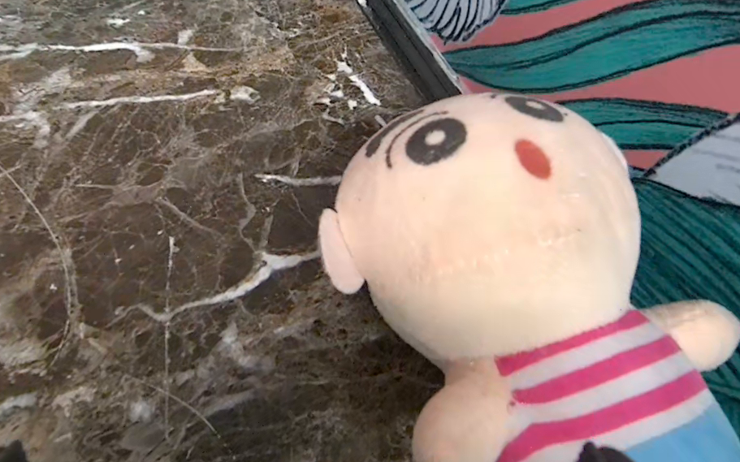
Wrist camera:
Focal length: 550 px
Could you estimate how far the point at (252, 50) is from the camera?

32.1 cm.

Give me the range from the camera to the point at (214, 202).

26.2 cm.

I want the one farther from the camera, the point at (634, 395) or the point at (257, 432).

The point at (257, 432).

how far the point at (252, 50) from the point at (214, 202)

10.8 cm.

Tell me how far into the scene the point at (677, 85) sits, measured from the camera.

28.3 cm.

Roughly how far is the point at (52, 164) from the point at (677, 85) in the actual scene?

30.8 cm.

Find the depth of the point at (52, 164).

24.8 cm.

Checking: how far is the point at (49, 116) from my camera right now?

26.1 cm.

